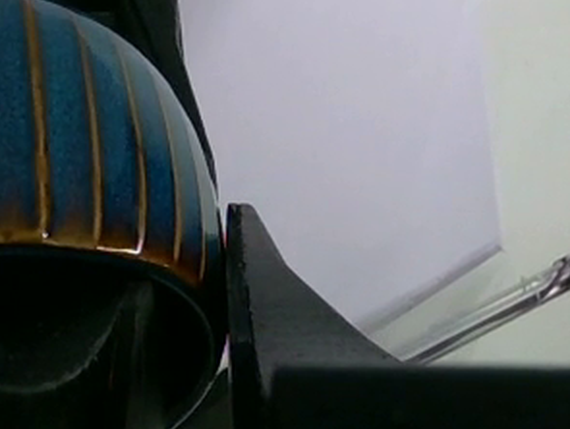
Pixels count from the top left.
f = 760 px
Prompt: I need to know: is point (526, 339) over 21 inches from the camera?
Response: yes

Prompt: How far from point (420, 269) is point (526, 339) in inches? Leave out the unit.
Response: 12

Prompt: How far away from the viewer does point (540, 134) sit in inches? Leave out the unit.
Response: 45

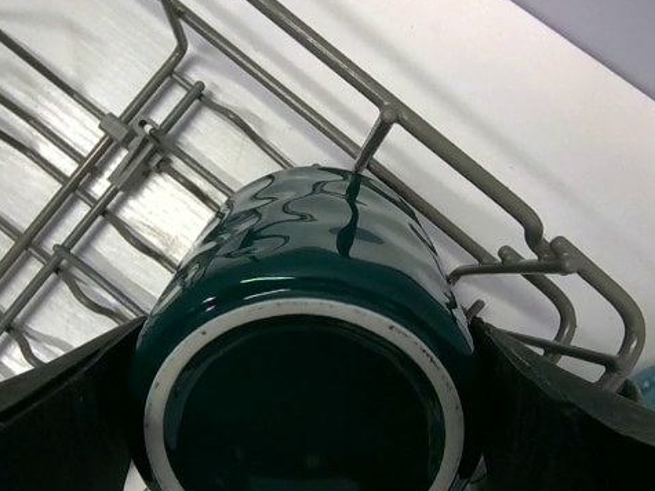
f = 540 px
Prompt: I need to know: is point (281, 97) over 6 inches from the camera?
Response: yes

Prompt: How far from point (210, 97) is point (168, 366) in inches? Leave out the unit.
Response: 6

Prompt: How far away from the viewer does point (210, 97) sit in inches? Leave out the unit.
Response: 9

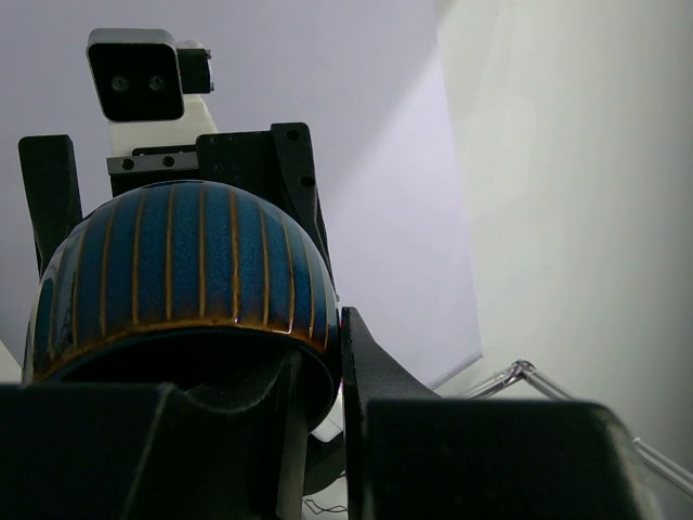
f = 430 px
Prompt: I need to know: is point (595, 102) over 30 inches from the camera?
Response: yes

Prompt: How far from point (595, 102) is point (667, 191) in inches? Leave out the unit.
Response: 17

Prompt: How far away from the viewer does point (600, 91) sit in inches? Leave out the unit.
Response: 41

